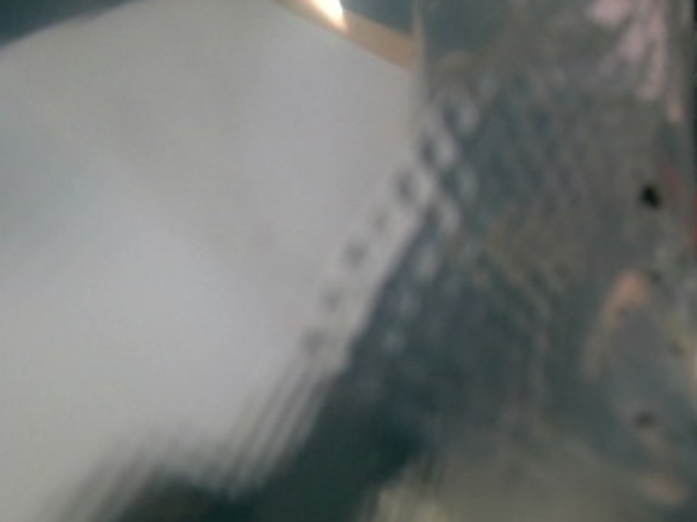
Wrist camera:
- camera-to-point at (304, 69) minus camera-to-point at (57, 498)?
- 24.5 centimeters
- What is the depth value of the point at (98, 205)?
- 44.2 centimeters
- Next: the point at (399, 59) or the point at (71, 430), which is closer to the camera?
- the point at (71, 430)
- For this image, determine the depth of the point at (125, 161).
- 47.3 centimeters
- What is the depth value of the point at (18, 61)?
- 57.5 centimeters
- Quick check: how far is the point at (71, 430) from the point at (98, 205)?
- 18.8 centimeters
